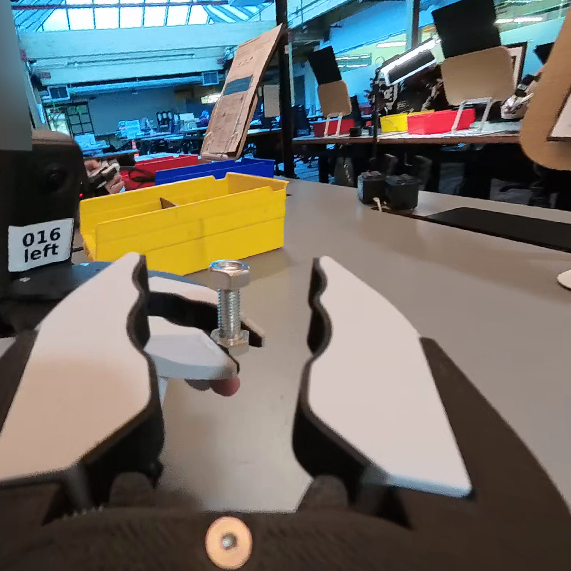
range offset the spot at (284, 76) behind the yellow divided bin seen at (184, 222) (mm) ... 1161
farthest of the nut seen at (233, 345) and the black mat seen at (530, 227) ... black mat
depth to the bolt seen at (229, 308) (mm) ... 158
